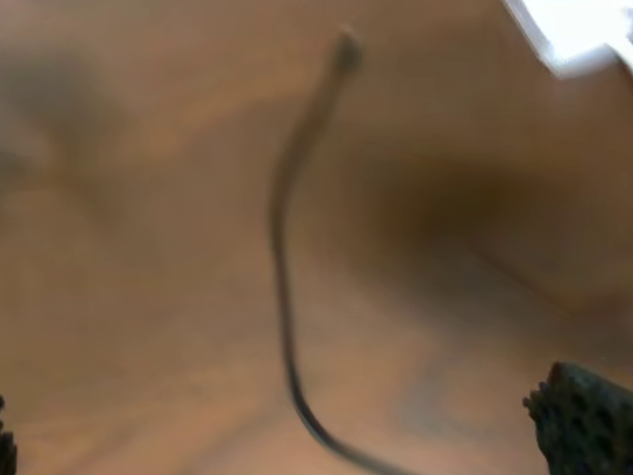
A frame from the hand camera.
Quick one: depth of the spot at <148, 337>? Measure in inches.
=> 12.7 inches
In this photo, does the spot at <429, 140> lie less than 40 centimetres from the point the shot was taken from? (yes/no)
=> yes
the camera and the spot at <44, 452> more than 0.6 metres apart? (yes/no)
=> no
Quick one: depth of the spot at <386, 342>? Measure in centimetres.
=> 28.4 centimetres
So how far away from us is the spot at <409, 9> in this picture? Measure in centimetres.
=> 34.0 centimetres
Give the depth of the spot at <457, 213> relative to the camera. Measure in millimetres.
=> 293 millimetres
